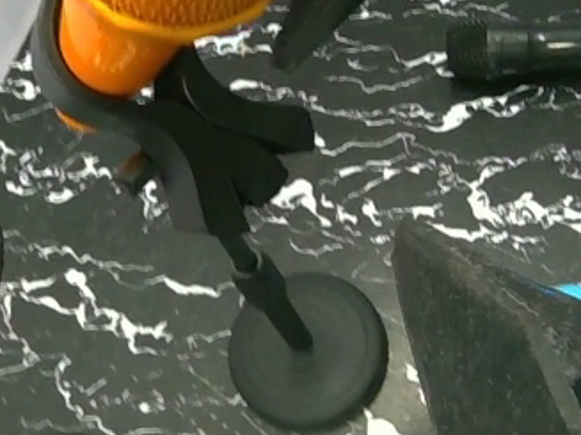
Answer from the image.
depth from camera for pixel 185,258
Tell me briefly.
55.8 cm or so.

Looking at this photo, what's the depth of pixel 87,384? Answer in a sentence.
It's 52.6 cm away.

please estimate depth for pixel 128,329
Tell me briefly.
Close to 54.0 cm.

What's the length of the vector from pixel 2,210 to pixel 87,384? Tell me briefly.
Straight line: 20.4 cm.

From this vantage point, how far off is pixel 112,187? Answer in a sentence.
It's roughly 61.0 cm from the lens.

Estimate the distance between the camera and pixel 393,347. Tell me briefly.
About 48.9 cm.

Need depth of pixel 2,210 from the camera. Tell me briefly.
About 62.9 cm from the camera.

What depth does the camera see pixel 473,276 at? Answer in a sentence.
Pixel 473,276 sits about 11.5 cm away.

